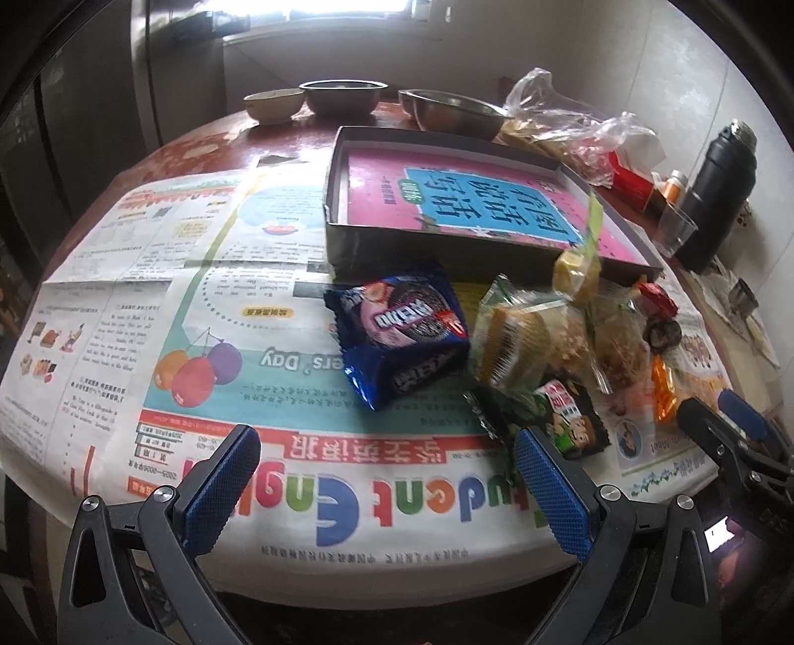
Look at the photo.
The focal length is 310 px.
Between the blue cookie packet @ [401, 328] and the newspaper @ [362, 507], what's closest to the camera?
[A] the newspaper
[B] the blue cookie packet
[A] the newspaper
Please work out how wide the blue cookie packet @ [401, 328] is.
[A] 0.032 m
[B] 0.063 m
[B] 0.063 m
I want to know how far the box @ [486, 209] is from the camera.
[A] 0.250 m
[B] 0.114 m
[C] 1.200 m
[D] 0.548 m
[A] 0.250 m
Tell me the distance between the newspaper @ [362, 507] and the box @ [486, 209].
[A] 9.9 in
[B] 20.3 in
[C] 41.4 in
[A] 9.9 in
